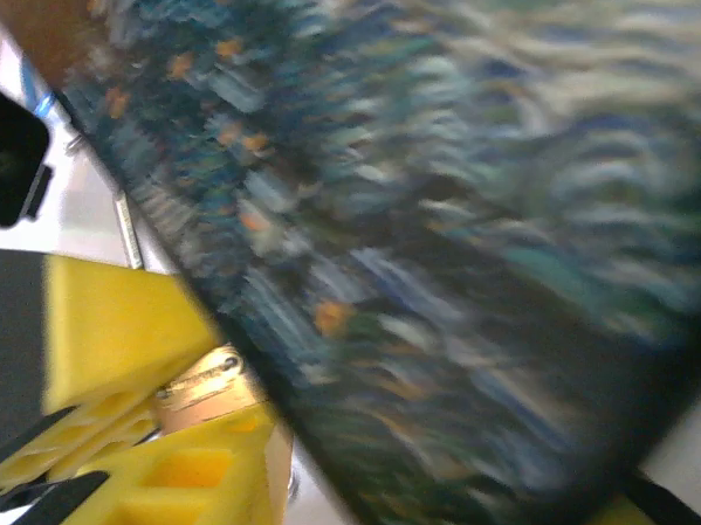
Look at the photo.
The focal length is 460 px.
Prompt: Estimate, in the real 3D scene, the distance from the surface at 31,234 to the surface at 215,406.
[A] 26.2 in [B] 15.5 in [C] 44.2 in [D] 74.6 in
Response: [B] 15.5 in

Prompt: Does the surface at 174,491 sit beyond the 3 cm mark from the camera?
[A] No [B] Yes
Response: [B] Yes

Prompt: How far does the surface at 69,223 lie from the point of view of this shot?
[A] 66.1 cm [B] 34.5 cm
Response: [B] 34.5 cm

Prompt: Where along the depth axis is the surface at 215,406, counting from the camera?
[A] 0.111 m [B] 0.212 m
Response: [A] 0.111 m

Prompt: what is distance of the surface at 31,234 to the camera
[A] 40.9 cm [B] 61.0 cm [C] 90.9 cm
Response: [A] 40.9 cm

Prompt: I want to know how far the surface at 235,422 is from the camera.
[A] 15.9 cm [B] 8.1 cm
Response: [B] 8.1 cm

